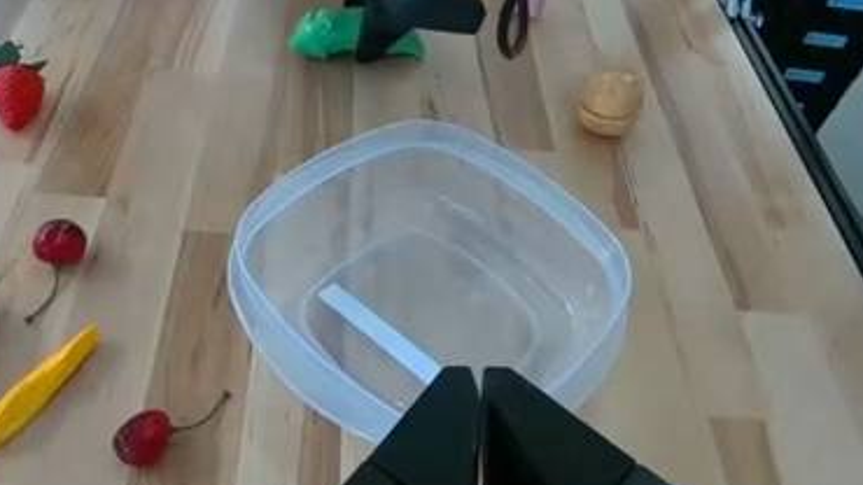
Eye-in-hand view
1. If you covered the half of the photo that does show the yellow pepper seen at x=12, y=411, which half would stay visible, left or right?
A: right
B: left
A
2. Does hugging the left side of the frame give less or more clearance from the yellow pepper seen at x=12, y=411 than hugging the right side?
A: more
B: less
B
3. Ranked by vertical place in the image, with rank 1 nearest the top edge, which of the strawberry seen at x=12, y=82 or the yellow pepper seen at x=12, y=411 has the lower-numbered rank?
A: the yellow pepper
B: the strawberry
B
